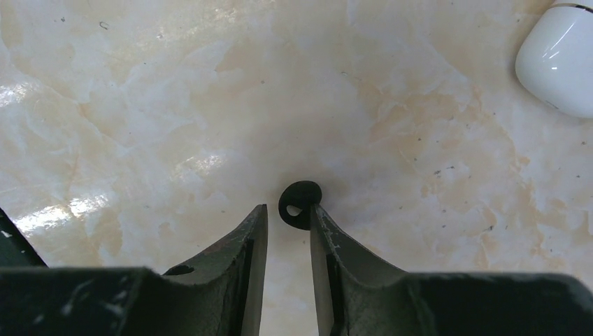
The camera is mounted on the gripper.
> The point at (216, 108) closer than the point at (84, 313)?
no
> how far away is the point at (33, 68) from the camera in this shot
13.0 cm
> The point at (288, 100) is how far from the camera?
14.1 cm
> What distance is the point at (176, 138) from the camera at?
14.5 cm
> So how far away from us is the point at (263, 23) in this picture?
12.8 cm
